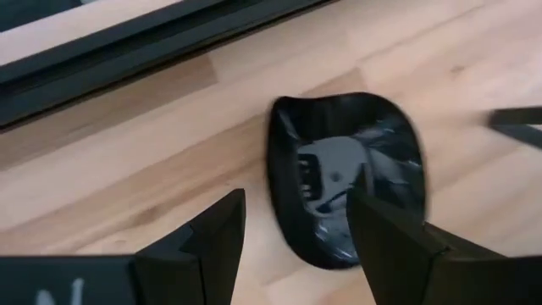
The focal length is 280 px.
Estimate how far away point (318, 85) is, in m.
0.15
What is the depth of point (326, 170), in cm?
13.2
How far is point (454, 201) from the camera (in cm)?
17.7
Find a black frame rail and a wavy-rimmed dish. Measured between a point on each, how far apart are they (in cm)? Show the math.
Black frame rail: pixel (127, 55), depth ~ 12.1 cm
Wavy-rimmed dish: pixel (340, 161), depth ~ 13.4 cm
Gap across the image ~ 10.8 cm
Depth gap = 13.4 - 12.1 = 1.3 cm
Straight-line distance = sqrt(gap across the image**2 + depth gap**2) = sqrt(10.8**2 + 1.3**2) = 10.9 cm
